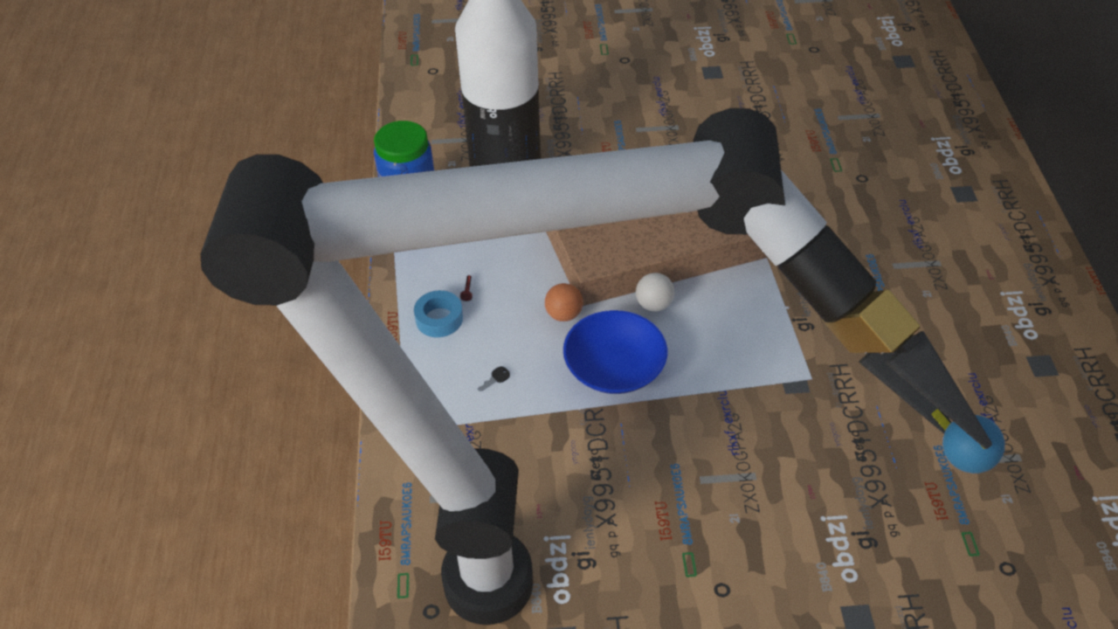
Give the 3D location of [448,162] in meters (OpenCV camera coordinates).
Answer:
(-0.141, -0.193, 1.392)

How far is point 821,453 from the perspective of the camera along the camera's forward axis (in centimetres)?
109.9

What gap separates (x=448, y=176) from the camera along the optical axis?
695mm

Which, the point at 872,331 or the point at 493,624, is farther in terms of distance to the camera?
the point at 493,624

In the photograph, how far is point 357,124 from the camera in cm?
280.9

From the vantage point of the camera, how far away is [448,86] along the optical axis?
149.4cm

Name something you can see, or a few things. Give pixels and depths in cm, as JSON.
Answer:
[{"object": "key", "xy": [495, 377], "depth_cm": 116.3}]

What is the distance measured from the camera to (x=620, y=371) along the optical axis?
116.5 centimetres

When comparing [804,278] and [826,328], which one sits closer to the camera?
[804,278]

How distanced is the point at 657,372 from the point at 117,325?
1.641m

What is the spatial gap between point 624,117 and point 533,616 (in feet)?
2.332

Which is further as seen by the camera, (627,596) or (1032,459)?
(1032,459)

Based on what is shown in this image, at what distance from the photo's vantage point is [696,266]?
48.98 inches

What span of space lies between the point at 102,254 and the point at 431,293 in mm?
1590

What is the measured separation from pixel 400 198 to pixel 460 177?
44 mm

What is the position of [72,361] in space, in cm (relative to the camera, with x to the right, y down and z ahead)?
(-103.5, 9.9, 231.7)

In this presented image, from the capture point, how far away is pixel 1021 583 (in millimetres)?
1005

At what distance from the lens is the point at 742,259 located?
4.137 ft
